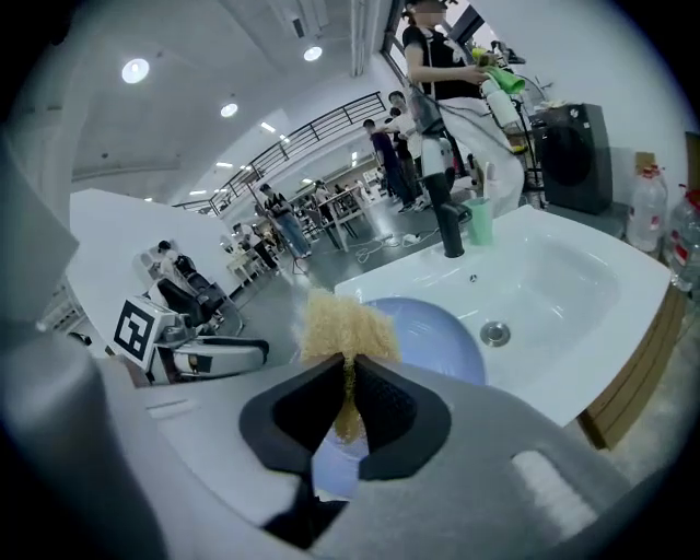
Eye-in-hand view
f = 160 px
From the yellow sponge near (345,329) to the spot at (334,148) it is 558.8 centimetres.
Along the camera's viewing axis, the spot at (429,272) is 32.9 centimetres out.
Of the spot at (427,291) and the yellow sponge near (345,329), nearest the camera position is the yellow sponge near (345,329).
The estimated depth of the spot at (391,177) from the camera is 242.2 centimetres.
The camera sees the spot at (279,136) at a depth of 400.8 centimetres.
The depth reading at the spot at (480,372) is 11.1 centimetres.
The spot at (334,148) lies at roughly 419.1 centimetres from the camera.
